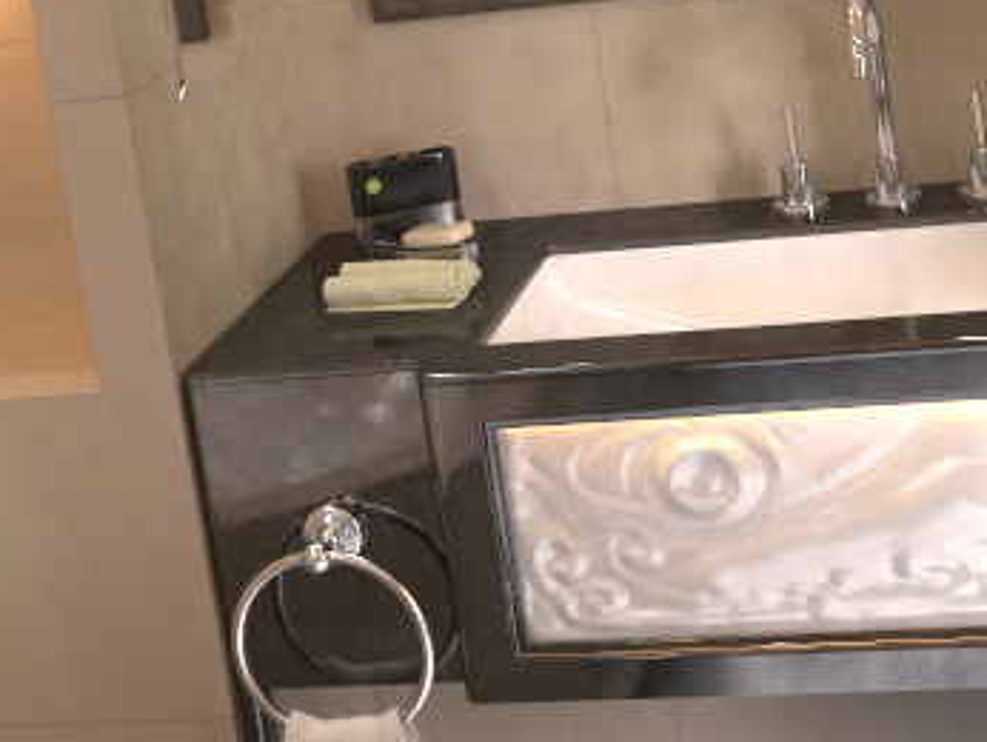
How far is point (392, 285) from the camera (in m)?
2.597
